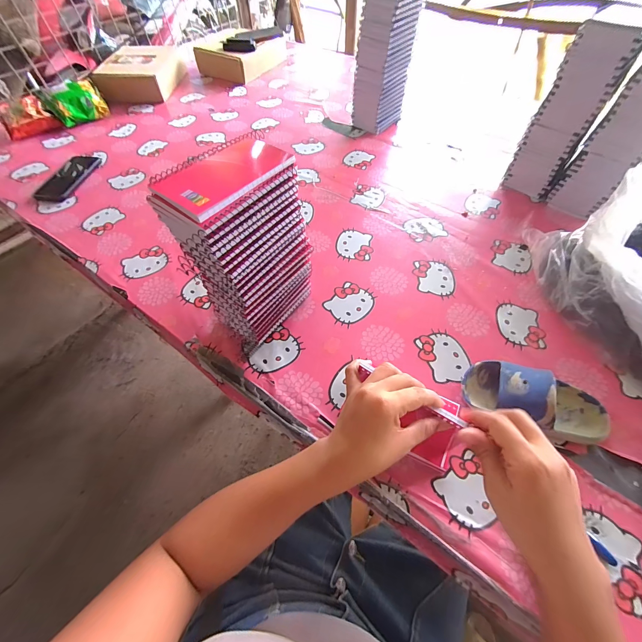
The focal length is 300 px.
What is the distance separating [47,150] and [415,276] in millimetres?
1008

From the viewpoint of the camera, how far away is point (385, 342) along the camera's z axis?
473 mm

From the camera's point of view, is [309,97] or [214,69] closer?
[309,97]

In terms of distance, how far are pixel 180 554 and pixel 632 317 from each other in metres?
0.594

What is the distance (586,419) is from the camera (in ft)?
1.280

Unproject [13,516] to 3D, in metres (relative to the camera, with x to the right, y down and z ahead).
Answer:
(-1.099, 0.695, 1.123)

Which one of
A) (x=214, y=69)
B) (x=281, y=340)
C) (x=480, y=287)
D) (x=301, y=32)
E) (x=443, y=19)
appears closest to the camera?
(x=281, y=340)

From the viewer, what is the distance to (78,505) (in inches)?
44.94

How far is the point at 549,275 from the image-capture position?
512 mm

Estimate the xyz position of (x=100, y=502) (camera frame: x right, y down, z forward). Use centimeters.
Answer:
(-80.9, 66.3, 114.5)

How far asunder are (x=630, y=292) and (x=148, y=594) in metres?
0.605

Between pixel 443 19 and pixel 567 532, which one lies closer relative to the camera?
pixel 567 532

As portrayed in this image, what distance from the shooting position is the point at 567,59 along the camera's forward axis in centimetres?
49.5

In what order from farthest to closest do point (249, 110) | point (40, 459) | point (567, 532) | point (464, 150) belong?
1. point (40, 459)
2. point (249, 110)
3. point (464, 150)
4. point (567, 532)

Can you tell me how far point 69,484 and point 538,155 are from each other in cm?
176.7

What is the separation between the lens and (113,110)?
894 mm

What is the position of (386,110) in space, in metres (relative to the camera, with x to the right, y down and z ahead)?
(0.176, -0.569, 0.779)

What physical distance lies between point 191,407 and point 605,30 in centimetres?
153.8

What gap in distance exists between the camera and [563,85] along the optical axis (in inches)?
20.24

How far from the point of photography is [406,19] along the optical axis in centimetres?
63.3

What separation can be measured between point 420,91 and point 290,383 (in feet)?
4.903

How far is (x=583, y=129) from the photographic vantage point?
53.9cm
